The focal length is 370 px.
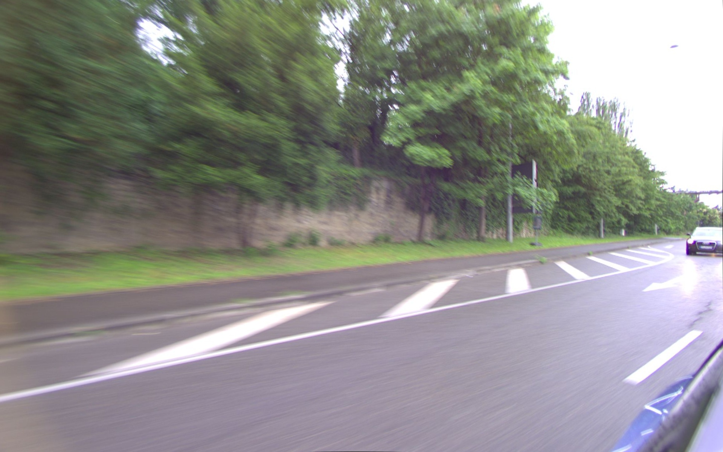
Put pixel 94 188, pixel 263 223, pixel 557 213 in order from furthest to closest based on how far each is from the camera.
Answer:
pixel 557 213 → pixel 263 223 → pixel 94 188

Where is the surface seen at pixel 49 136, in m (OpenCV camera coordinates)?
(-7.50, -2.00, 9.14)

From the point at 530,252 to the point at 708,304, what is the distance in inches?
468

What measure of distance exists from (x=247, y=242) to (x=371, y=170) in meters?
8.31

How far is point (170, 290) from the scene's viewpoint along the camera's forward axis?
24.3 ft

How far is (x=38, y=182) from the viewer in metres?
10.2

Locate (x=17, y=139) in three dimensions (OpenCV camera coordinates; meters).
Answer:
(-7.54, -1.75, 8.31)

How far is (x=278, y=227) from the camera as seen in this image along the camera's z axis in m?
15.3

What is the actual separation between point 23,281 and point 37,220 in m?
3.95

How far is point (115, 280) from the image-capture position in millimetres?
7635

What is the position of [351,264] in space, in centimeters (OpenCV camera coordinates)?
(-17, 130, 1174)

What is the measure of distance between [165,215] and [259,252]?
10.7ft

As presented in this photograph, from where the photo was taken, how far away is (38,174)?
10.1 m

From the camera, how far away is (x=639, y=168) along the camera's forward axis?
42.4m

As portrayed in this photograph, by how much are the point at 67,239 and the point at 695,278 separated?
18.2m

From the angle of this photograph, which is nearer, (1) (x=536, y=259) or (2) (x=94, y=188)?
(2) (x=94, y=188)

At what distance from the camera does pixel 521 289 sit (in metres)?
8.92

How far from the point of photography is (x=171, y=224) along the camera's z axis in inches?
493

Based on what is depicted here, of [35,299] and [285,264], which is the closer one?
[35,299]

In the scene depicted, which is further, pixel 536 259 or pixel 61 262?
pixel 536 259

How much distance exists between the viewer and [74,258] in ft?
31.1

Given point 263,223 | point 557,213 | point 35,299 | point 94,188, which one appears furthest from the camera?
point 557,213

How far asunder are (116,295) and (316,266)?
5255mm
